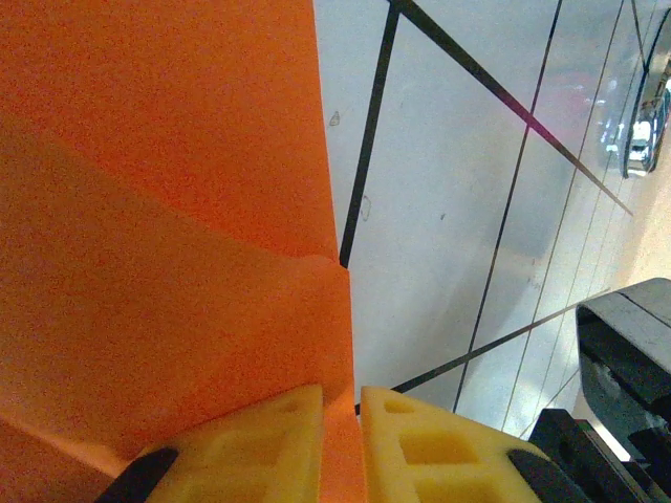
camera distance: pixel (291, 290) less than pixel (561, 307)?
yes
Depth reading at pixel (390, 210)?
10.4 cm
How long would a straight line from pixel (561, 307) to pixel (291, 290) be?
30.2 cm
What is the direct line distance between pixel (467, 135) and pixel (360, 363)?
7.4 cm
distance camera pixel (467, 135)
12.5 cm
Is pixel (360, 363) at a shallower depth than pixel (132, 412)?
no
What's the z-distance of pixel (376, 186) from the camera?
9.7 cm
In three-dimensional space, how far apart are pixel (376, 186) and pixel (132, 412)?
6.7 cm
